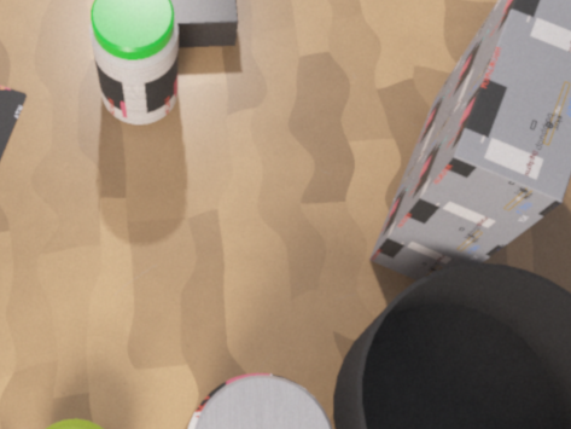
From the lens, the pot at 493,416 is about 59.0 cm away.
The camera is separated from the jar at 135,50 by 52.9 cm.
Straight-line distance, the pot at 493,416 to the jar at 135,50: 35.4 cm.
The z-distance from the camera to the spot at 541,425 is 59.3 cm.
